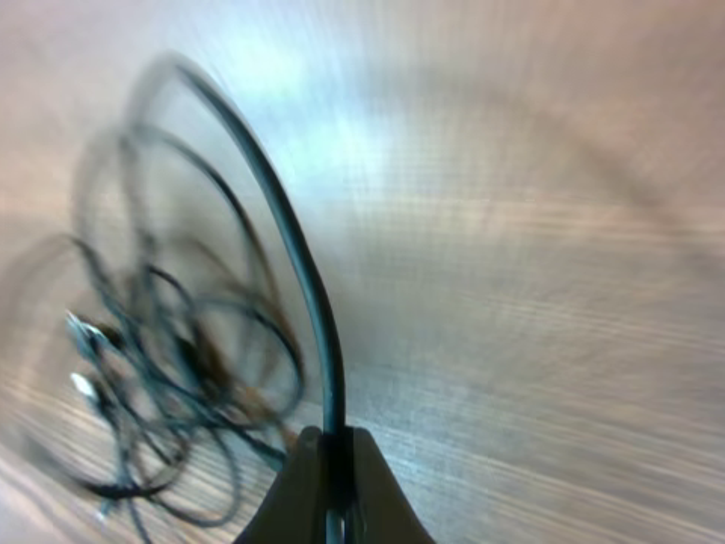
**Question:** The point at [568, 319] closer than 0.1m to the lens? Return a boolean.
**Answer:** false

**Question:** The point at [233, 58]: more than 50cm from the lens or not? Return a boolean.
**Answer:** false

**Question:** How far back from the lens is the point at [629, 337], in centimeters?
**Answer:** 16.0cm

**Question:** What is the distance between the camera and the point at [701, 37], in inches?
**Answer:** 5.5in

